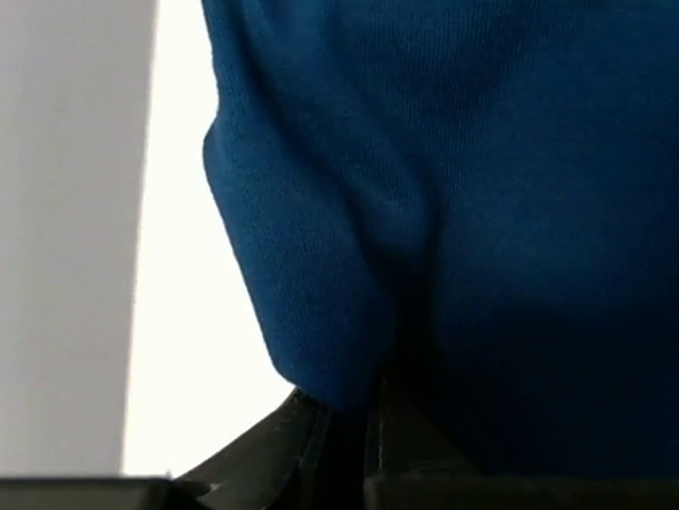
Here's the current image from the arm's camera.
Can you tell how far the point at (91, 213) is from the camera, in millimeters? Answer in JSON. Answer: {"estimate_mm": 228}
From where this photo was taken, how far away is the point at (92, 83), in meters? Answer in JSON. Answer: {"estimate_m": 0.216}
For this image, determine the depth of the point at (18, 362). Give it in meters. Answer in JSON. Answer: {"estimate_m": 0.240}
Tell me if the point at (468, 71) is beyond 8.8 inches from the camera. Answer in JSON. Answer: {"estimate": false}
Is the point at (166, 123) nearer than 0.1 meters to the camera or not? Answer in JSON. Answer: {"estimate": false}
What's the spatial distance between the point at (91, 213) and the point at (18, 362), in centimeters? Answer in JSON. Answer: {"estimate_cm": 6.4}
